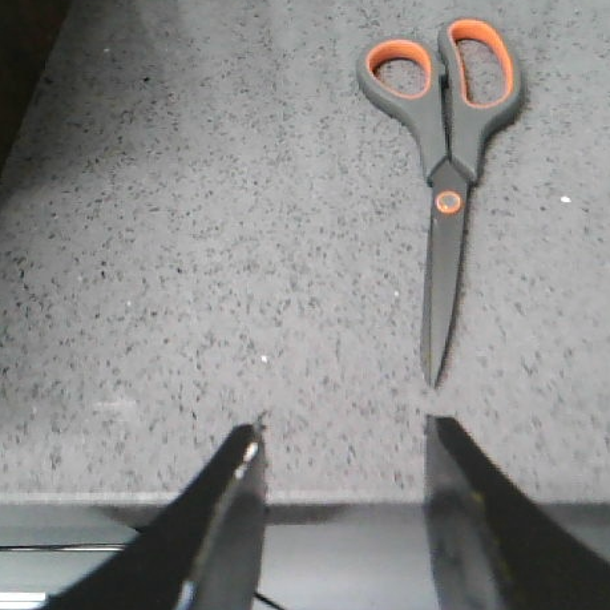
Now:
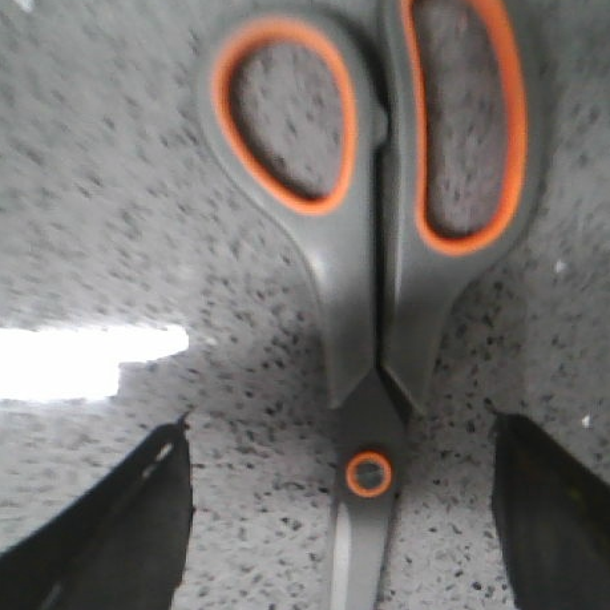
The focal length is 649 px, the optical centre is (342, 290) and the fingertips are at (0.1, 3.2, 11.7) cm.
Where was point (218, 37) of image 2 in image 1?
[368, 51]
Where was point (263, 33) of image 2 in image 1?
[388, 47]
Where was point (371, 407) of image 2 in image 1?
[447, 174]
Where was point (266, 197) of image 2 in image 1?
[390, 96]
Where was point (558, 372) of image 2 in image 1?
[552, 172]
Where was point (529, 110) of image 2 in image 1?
[513, 62]
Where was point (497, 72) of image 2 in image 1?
[497, 57]
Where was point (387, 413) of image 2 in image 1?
[455, 176]
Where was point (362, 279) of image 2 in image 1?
[437, 121]
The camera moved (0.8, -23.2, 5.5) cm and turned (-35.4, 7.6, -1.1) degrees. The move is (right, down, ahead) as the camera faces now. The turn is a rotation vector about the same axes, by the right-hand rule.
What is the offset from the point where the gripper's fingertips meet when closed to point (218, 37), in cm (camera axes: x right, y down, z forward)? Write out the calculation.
In image 1: (368, 51)
Lens distortion: small
With the camera's turn undone = (368, 51) rotated by (35.4, -7.6, 1.1) degrees = (280, -662)
Shift in y = -662 − 37 = -699 px
Pixels from centre = -662 − 290 = -952 px
Depth = (focal length × move down − pixels from centre × move ahead) / shift = (649 × (-23.2) − (-952) × 5.5) / (-699) = (-15056.8 − (-5236)) / (-699) = -9820.8 / (-699) = 14.0 cm
Right of the camera = (x − centre x) × depth / focal length = (218 − 342) × 14.0 / 649 = -2.7 cm
Down from the camera = (y − centre y) × depth / focal length = (37 − 290) × 14.0 / 649 = -5.5 cm
Offset = (right, down, depth) − fingertips = (-2.7, -5.5, 14.0) − (0.1, 3.2, 11.7) = (-2.8, -8.7, 2.3) cm
Would the fingertips close on that exact spot? no
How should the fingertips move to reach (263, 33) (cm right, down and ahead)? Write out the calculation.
In image 1: (388, 47)
Lens distortion: small
With the camera's turn undone = (388, 47) rotated by (35.4, -7.6, 1.1) degrees = (313, -667)
Shift in y = -667 − 33 = -700 px
Pixels from centre = -667 − 290 = -957 px
Depth = (focal length × move down − pixels from centre × move ahead) / shift = (649 × (-23.2) − (-957) × 5.5) / (-700) = (-15056.8 − (-5263.5)) / (-700) = -9793.3 / (-700) = 14.0 cm
Right of the camera = (x − centre x) × depth / focal length = (263 − 342) × 14.0 / 649 = -1.7 cm
Down from the camera = (y − centre y) × depth / focal length = (33 − 290) × 14.0 / 649 = -5.5 cm
Offset = (right, down, depth) − fingertips = (-1.7, -5.5, 14.0) − (0.1, 3.2, 11.7) = (-1.8, -8.7, 2.3) cm
Would the fingertips close on that exact spot? no
